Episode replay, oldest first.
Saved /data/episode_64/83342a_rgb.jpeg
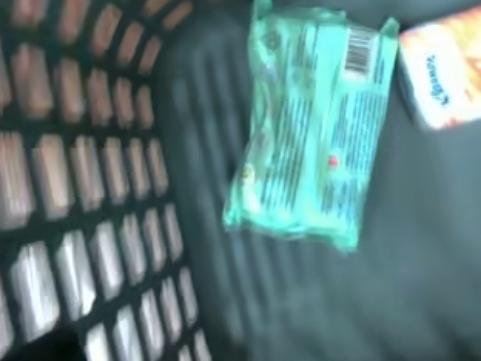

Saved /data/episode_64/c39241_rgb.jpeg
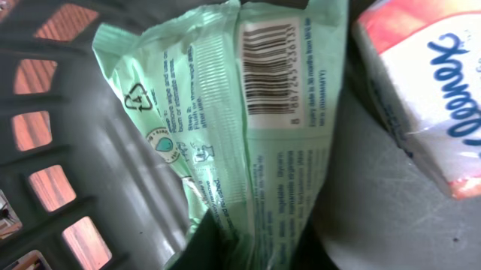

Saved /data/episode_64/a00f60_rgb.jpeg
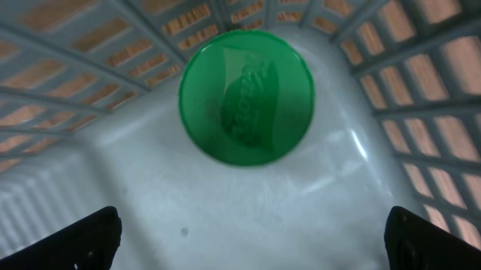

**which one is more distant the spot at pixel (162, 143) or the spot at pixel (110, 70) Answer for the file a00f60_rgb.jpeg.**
The farther one is the spot at pixel (162, 143).

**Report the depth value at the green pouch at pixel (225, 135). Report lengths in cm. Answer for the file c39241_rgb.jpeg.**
It's about 6.8 cm away.

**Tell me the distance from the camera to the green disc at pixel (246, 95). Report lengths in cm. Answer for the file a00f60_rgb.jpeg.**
The green disc at pixel (246, 95) sits about 12.2 cm away.

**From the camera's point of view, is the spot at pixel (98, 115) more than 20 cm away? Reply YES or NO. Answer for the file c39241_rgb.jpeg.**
NO

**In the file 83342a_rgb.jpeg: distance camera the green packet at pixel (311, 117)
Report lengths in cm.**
Around 25.9 cm.

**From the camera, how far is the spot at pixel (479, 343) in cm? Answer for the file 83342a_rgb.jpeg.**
26.8 cm from the camera.

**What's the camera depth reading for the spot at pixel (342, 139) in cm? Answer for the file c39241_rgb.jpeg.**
It's about 9.0 cm away.

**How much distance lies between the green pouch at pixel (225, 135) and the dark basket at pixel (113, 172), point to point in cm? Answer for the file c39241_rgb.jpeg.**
I get 8.9 cm.

